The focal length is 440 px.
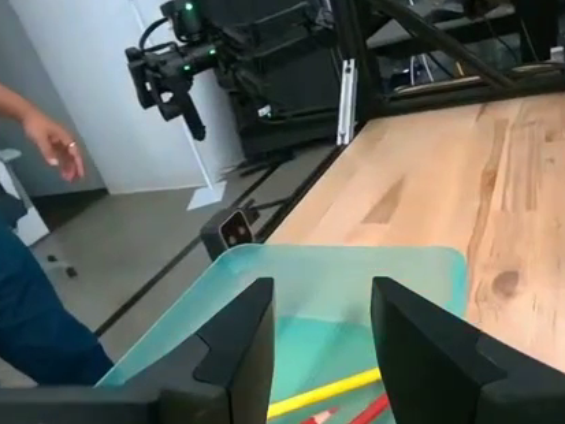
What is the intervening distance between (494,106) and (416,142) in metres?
0.148

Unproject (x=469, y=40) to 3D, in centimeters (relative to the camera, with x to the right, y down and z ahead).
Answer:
(46.1, -42.3, 108.6)

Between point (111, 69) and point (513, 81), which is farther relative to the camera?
point (111, 69)

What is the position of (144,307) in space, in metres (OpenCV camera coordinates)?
(-0.694, 0.477, 2.217)

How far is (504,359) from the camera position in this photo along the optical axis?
0.065 meters

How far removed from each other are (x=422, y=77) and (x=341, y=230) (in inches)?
19.62

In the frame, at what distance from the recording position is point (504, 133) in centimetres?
57.5

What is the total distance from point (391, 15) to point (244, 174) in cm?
290.2

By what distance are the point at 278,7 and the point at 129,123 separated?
1472 mm

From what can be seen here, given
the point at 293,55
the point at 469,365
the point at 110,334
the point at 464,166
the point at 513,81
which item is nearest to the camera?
the point at 469,365

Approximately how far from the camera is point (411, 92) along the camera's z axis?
0.808 m

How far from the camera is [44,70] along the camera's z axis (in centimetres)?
347.8

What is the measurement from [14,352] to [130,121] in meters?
3.017

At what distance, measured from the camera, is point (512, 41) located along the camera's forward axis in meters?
1.061

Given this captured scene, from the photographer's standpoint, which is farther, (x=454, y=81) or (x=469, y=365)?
(x=454, y=81)

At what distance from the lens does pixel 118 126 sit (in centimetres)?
359.5

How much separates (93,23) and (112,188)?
4.620 feet

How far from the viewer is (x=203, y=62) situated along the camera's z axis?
33.75 inches

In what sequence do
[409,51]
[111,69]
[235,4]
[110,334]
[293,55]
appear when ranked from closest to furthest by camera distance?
1. [409,51]
2. [293,55]
3. [110,334]
4. [235,4]
5. [111,69]

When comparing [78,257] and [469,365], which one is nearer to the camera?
[469,365]

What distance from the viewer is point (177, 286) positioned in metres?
2.293

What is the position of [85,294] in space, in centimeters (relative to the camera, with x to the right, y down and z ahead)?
(-113.0, 47.5, 253.1)

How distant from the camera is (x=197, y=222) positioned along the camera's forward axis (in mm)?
2987
